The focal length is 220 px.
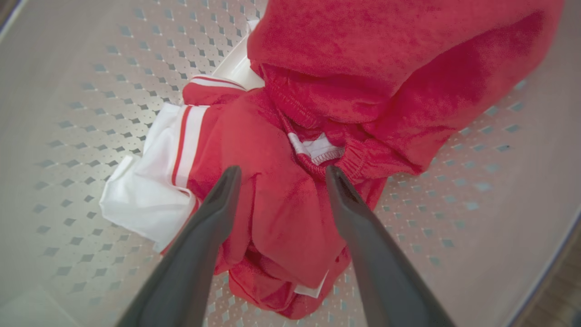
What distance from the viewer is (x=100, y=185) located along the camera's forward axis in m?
0.162

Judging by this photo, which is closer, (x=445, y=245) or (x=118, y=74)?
(x=445, y=245)

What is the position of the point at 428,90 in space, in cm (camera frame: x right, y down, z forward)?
(7.7, -3.8, 12.2)

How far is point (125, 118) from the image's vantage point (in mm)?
164

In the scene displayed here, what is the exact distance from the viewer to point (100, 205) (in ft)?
0.517

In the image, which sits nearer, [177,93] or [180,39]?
[180,39]

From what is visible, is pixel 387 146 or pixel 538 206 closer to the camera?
pixel 538 206

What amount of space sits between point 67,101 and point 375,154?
18.6 cm

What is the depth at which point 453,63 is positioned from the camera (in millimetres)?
113

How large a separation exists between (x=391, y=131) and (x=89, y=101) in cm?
18.9

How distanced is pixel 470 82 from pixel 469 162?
0.045 m

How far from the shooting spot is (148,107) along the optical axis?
177 millimetres

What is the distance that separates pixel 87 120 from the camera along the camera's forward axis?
13.8 cm

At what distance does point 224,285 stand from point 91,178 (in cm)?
12.9

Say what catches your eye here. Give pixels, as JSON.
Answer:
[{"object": "red clothing", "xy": [281, 236]}]

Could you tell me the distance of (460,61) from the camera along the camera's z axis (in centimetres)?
11.0

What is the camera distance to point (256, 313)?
174 mm

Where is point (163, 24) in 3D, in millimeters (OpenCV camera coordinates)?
(-86, -90, 145)
